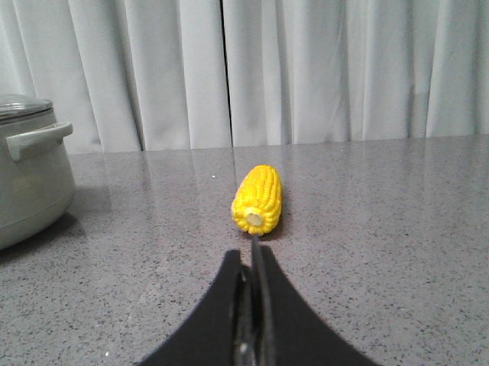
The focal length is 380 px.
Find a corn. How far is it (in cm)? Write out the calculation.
Pixel: (257, 203)
Edge pixels: (237, 192), (281, 206)
Size in pixels = √((281 - 237)² + (206 - 192)²) = 46 px
Actual size ≈ 5.0 cm
Depth = focal length · actual size / size in pixels = 380 · 5.0 / 46 = 41.3 cm
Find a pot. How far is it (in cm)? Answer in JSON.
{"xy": [36, 175], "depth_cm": 39.8}
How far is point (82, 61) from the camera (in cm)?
75.4
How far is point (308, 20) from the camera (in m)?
0.696
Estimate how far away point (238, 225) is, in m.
0.382
